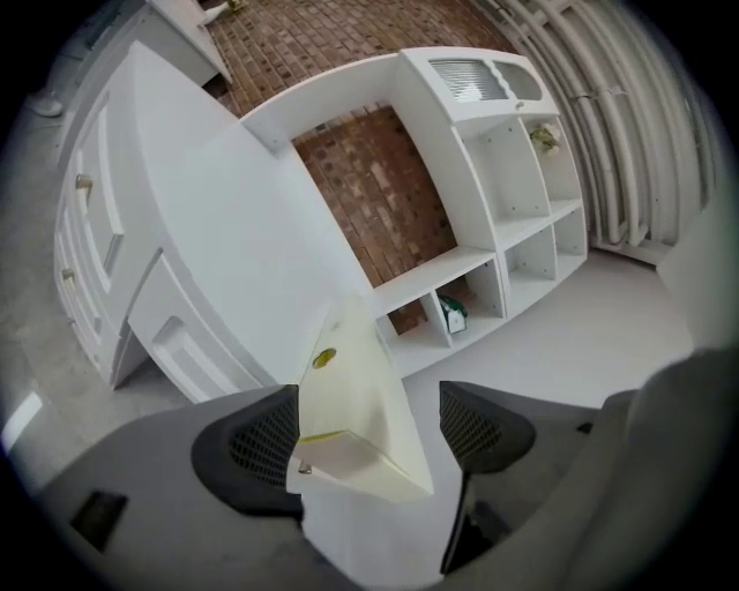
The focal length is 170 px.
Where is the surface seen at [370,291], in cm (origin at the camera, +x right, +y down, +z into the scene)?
(-0.6, -1.6, 74.7)

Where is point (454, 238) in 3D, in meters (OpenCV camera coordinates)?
(0.408, -0.280, 0.793)

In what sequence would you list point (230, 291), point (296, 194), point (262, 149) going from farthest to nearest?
1. point (296, 194)
2. point (262, 149)
3. point (230, 291)

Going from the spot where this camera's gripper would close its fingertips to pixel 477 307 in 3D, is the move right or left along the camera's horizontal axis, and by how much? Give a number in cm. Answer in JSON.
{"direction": "right", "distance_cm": 47.3}

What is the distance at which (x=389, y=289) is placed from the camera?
67.4 centimetres

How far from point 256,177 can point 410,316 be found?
0.856 m

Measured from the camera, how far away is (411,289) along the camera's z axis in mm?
580

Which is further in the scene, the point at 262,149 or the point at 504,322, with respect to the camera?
the point at 504,322

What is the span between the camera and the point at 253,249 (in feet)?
0.909

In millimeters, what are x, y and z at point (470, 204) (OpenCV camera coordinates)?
(335, -306, 508)

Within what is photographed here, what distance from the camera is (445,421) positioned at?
76 mm

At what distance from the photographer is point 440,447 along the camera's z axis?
0.551 metres

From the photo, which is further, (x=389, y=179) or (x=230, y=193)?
(x=389, y=179)

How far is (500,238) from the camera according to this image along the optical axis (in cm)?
53.1

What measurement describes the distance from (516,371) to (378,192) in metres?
1.080

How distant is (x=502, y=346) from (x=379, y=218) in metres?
0.954

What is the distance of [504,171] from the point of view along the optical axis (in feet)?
1.861

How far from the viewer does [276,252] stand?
0.352m

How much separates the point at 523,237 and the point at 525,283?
312mm

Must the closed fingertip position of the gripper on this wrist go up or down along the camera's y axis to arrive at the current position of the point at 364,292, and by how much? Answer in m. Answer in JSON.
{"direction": "up", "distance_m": 0.064}

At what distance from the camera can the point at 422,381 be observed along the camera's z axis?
899 millimetres

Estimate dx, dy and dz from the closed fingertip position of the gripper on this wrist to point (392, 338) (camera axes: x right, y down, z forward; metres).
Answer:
(0.094, 0.163, 0.739)

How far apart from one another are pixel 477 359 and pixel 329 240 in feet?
3.209

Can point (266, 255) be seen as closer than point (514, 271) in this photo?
Yes

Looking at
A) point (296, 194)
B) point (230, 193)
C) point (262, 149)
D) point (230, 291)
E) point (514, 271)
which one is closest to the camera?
point (230, 291)

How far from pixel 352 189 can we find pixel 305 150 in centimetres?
28.0

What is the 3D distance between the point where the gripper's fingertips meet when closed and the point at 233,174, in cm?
43.4
